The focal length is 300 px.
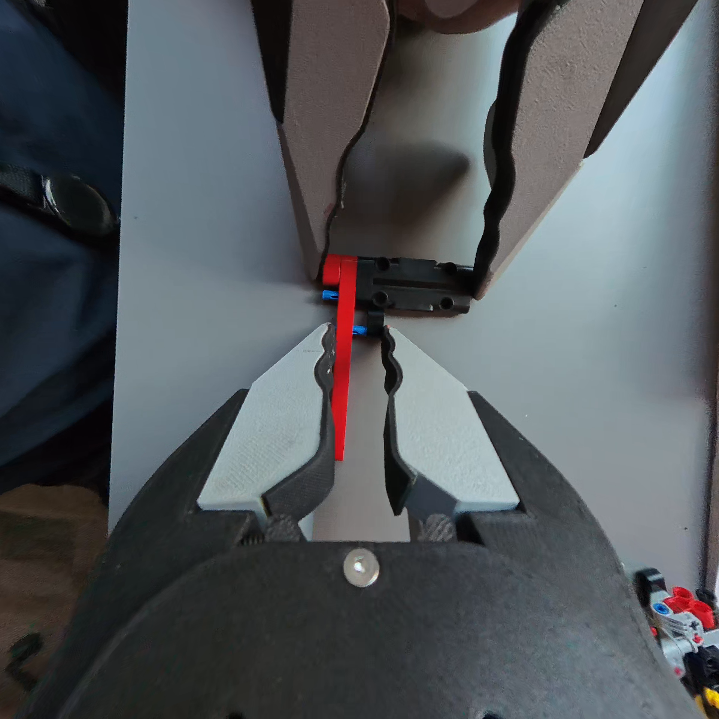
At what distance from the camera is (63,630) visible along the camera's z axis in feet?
2.952

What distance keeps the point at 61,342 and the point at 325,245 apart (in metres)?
0.154

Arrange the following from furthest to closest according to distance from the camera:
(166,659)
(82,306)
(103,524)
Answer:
(103,524) > (82,306) > (166,659)

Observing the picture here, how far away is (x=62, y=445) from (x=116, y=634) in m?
0.227

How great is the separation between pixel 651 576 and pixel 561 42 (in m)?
0.242

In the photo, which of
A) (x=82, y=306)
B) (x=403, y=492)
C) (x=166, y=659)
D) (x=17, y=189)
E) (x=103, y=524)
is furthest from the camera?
(x=103, y=524)

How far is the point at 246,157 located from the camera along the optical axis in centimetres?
14.5

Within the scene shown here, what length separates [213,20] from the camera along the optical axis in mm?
138

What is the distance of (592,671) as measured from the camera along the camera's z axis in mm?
40

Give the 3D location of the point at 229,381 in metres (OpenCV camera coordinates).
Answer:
(-0.067, 0.011, 0.156)

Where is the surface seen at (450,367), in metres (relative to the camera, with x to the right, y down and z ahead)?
(0.047, 0.004, 0.157)

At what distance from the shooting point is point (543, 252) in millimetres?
152

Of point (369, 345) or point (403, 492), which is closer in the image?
point (403, 492)

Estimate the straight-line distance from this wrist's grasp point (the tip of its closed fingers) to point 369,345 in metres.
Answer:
0.009

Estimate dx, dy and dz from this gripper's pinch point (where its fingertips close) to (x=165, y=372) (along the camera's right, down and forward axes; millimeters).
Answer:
(-99, 21, 2)

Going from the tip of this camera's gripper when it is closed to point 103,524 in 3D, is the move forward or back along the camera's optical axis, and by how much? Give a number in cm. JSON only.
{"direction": "forward", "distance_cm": 72.7}

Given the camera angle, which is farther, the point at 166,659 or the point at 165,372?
the point at 165,372

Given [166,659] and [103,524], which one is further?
[103,524]

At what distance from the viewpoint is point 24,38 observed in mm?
145

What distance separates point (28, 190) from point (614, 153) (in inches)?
10.94

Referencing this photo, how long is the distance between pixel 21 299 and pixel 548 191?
0.231 metres

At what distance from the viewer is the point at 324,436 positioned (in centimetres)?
7.8

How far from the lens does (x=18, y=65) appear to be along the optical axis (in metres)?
0.142

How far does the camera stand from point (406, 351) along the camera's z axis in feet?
0.375

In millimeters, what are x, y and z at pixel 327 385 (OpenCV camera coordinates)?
(-13, 11, 122)

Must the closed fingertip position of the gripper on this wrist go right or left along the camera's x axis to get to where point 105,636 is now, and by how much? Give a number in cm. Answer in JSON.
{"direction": "left", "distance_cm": 3.8}

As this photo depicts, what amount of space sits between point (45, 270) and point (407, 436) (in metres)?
0.193
